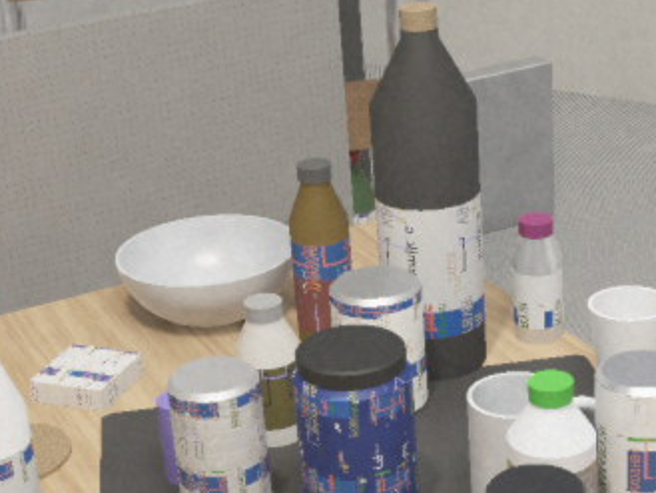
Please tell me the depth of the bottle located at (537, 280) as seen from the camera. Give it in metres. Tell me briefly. Depth: 1.39 metres.
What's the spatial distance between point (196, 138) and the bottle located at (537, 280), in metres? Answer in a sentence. I'd say 0.48 metres.
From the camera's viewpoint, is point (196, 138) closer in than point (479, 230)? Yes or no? No
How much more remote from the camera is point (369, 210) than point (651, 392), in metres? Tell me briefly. By about 1.34 metres.
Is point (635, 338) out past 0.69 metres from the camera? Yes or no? Yes
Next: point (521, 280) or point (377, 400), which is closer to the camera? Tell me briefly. Closer: point (377, 400)
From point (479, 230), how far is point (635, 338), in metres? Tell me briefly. About 0.16 metres apart.
